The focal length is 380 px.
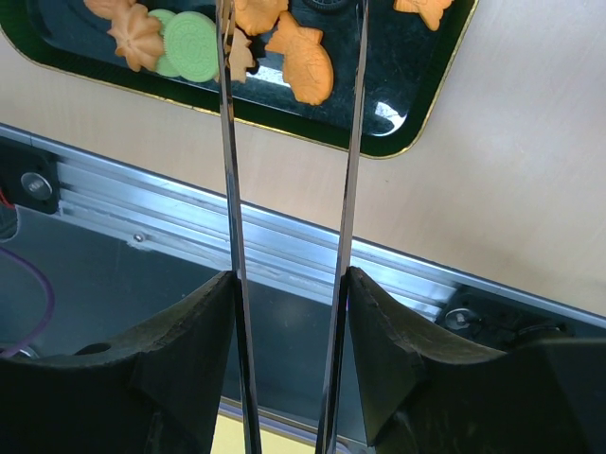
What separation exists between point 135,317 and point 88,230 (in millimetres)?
129

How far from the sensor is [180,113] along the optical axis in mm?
307

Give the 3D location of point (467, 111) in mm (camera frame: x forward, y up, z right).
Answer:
(272, 87, 119)

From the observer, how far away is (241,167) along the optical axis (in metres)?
0.326

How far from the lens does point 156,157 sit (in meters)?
0.333

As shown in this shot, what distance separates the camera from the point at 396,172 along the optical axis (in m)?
0.307

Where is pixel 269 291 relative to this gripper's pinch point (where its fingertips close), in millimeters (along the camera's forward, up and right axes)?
(255, -48, -33)

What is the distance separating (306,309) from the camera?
411 mm

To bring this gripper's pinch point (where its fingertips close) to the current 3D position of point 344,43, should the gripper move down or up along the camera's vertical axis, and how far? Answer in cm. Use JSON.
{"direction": "up", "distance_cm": 14.7}

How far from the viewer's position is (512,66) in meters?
0.252

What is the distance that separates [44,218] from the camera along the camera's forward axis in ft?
1.292

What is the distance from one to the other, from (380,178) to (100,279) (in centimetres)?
33.8

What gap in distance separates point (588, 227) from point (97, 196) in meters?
0.448

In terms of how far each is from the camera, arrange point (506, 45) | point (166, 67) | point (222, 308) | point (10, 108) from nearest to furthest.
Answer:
point (222, 308), point (506, 45), point (166, 67), point (10, 108)

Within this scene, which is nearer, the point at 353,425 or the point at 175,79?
the point at 175,79

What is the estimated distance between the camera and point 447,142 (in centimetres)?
28.7

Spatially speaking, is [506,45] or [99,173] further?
[99,173]

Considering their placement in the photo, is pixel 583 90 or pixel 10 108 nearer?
pixel 583 90

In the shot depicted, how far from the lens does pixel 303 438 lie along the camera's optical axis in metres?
0.477

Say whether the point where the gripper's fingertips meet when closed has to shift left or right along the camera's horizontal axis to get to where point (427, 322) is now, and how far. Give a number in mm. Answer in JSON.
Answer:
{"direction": "right", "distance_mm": 35}

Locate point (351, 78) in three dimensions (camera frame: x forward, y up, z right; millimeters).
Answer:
(268, 109, 34)

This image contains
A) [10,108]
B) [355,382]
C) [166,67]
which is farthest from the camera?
[355,382]

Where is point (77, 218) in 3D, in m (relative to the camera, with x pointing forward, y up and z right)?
(0.387, 0.012, -0.237)

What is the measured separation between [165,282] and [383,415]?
1.250ft

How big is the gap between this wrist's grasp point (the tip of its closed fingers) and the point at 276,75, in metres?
0.183

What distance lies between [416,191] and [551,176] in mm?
103

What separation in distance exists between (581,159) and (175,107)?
0.319m
